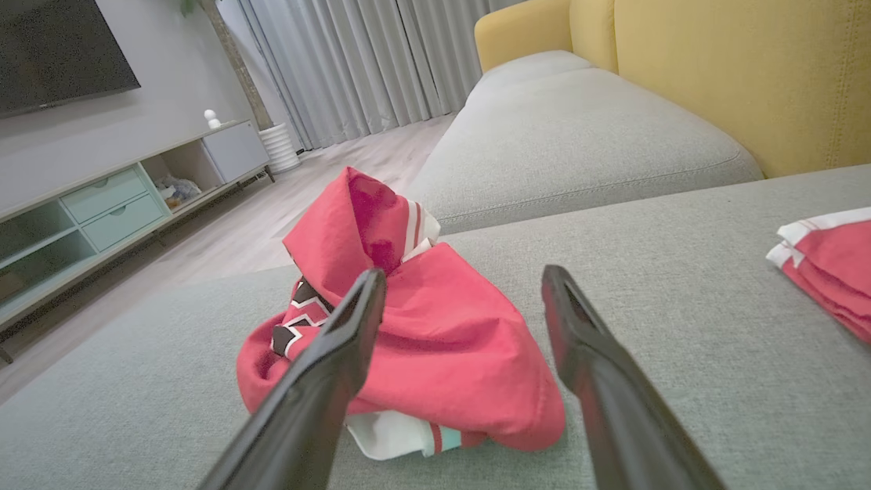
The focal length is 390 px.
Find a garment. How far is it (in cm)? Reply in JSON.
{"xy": [459, 389], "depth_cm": 16.8}
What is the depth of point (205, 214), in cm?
259.2
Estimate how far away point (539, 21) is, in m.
2.360
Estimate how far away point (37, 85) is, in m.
1.746
